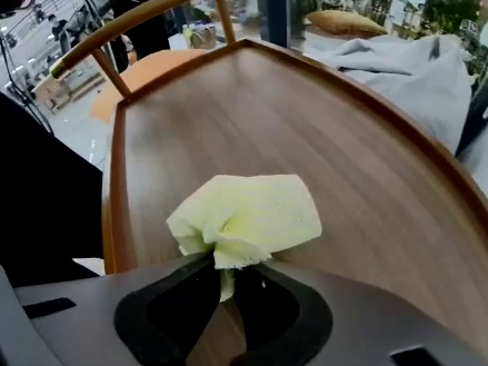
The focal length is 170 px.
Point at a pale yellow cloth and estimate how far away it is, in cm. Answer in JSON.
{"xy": [248, 219], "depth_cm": 9.9}
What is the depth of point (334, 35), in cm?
82.9
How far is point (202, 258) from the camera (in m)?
0.093
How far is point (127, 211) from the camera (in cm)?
15.0
